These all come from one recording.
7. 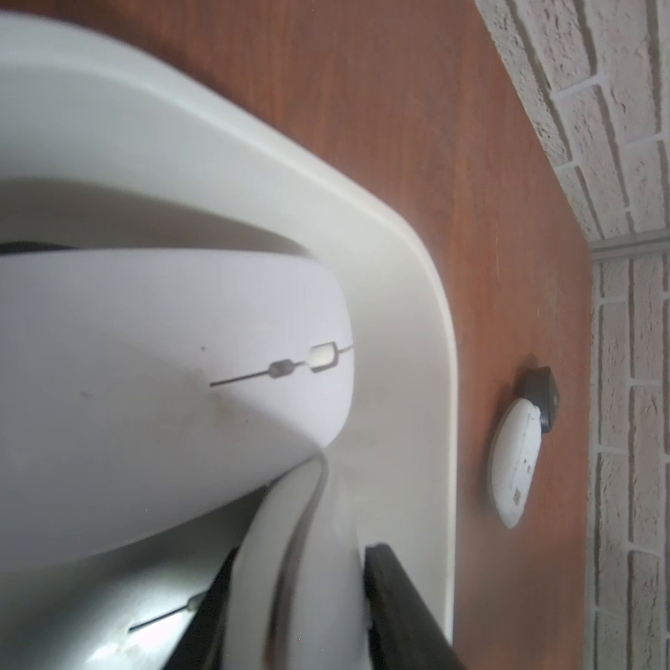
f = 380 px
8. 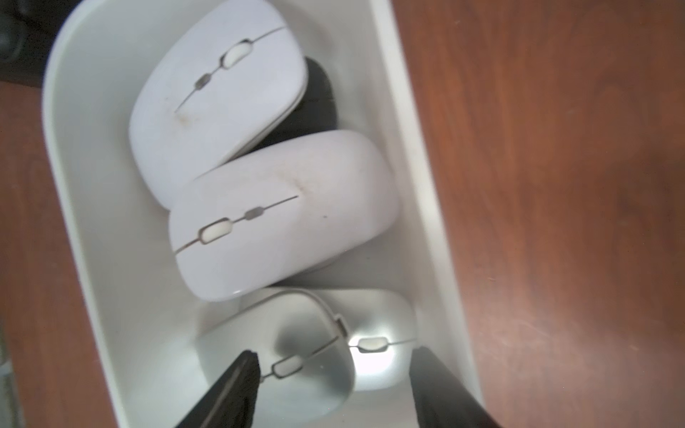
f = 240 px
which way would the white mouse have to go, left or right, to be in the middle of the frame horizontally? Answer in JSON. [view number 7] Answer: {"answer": "right"}
